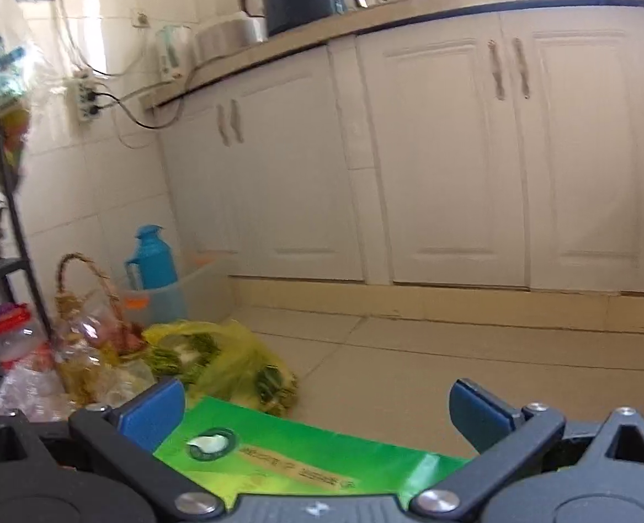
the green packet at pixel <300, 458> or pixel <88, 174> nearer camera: the green packet at pixel <300, 458>
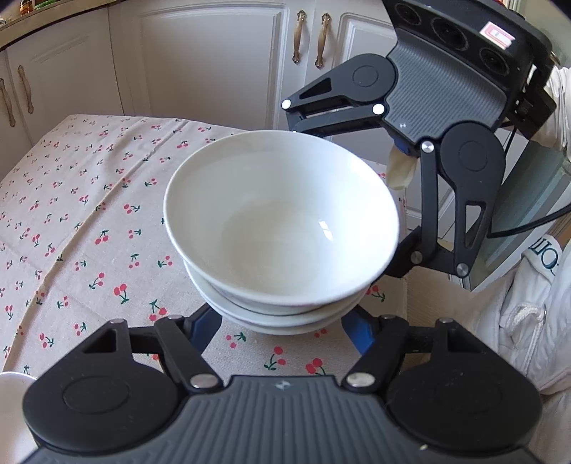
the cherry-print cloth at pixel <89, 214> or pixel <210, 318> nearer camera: pixel <210, 318>
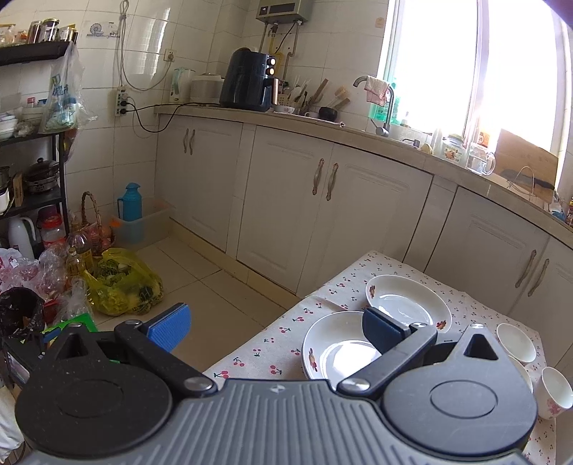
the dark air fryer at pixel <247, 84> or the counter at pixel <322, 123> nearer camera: the counter
